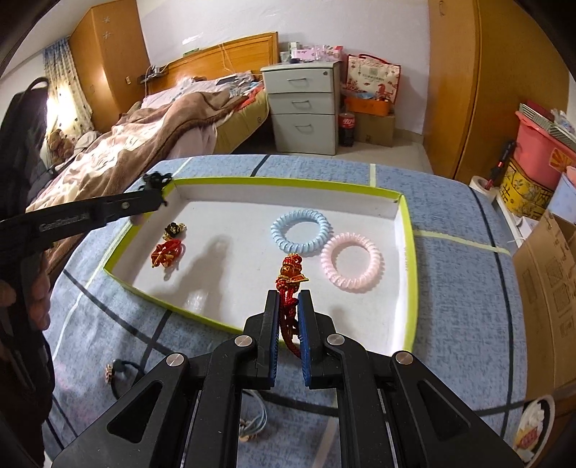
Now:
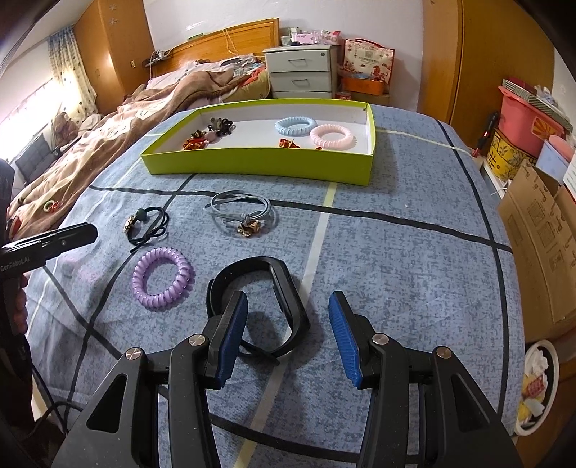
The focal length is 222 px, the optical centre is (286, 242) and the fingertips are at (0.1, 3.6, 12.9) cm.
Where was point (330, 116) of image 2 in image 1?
[347, 207]
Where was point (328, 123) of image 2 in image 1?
[344, 226]
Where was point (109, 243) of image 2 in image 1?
[94, 384]
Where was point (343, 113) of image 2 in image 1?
[365, 203]
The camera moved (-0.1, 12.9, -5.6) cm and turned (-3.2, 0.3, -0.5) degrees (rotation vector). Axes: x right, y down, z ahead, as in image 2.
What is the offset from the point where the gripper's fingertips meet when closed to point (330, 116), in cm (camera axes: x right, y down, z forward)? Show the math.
Match in image 1: (347, 207)
Lens distortion: too large to triangulate
Estimated depth ~ 26.9 cm
Right of the camera ~ 6.1 cm
Down from the camera ~ -17.5 cm
From the fingertips = (right, down, depth) - fingertips = (6.1, -17.5, 26.9) - (0.1, 3.6, 12.9) = (6.0, -21.1, 14.0) cm
Is that point where the fingertips would close? no
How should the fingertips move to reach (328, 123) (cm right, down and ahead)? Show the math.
Match in image 1: (344, 226)
Lens distortion: too large to triangulate
Estimated depth ~ 26.8 cm
Right of the camera ~ 5.7 cm
Down from the camera ~ -16.1 cm
From the fingertips = (right, down, depth) - fingertips = (5.7, -16.1, 26.8) - (0.1, 3.6, 12.9) = (5.6, -19.7, 13.9) cm
Is that point where the fingertips would close? no
